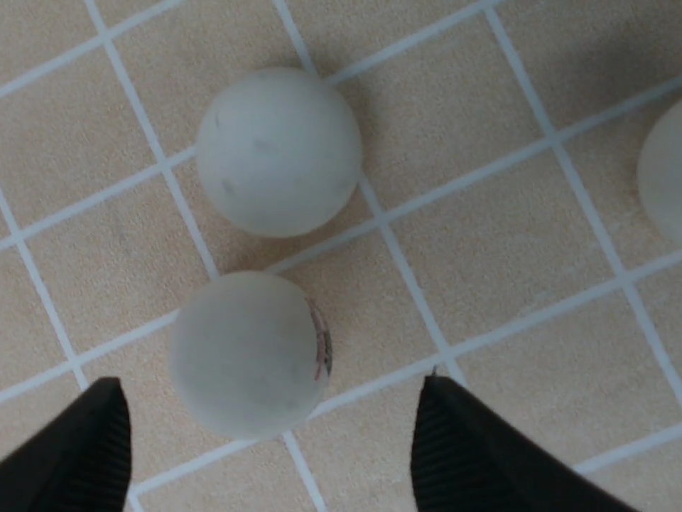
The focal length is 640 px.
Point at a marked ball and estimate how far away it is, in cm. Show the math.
Location: (252, 355)
Endpoints: (211, 282), (289, 431)
Apparent span = sqrt((289 - 211)**2 + (431 - 282)**2) = 168 px
Actual span ~ 3.8 cm
Depth = focal length * actual span / apparent span = 640 * 3.8 / 168 = 14.5 cm
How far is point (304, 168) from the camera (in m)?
0.137
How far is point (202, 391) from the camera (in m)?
0.141
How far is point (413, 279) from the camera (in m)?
0.169
